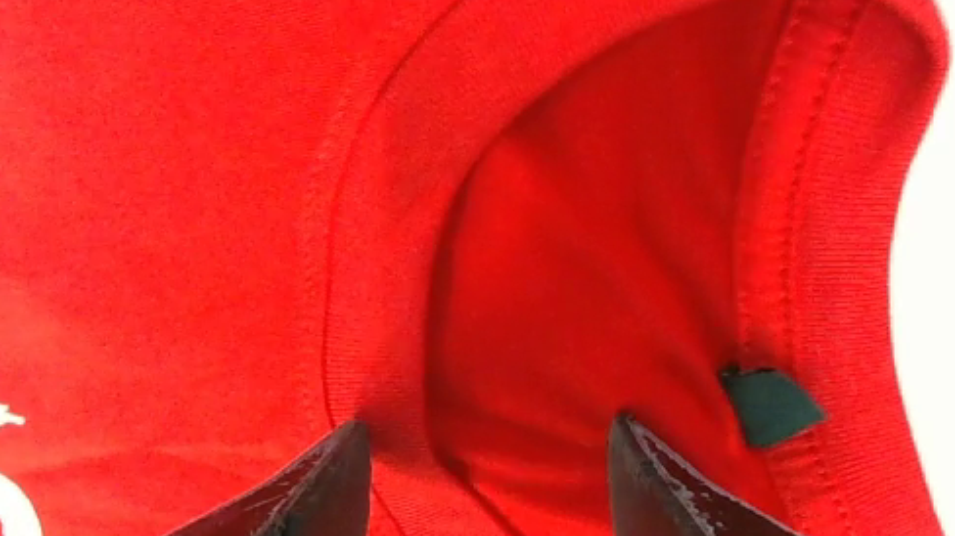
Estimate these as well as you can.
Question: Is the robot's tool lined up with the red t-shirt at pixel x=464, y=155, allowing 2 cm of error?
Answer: no

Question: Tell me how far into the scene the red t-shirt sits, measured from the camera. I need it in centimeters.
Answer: Roughly 12.5 cm.

